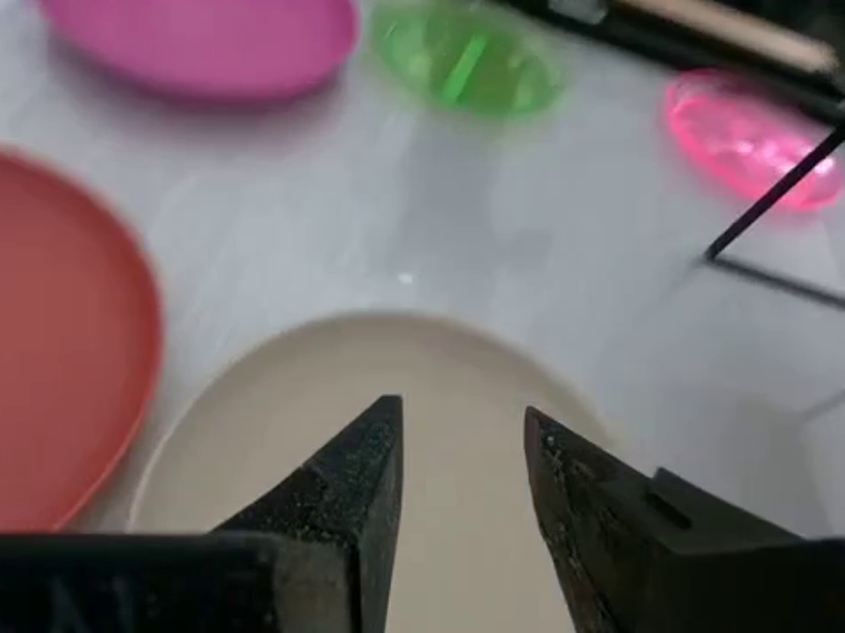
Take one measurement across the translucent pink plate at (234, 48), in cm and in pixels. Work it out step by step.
Physical size ≈ 15.6 cm
Edge pixels: (78, 48), (352, 48)
Apparent size = 352 - 78 = 274 px
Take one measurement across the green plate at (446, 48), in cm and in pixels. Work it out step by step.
Physical size ≈ 15.0 cm
Edge pixels: (371, 31), (561, 89)
Apparent size = √((561 - 371)² + (89 - 31)²) = 199 px
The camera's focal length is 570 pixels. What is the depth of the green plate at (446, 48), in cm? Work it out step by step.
Distance = focal length · physical size / apparent size = 570 · 15.0 / 199 = 43.0 cm
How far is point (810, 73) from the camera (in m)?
0.549
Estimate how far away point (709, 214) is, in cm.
40.3
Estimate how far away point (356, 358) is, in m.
0.248
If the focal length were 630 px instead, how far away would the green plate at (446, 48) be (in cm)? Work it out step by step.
Distance = focal length · physical size / apparent size = 630 · 15.0 / 199 = 47.5 cm
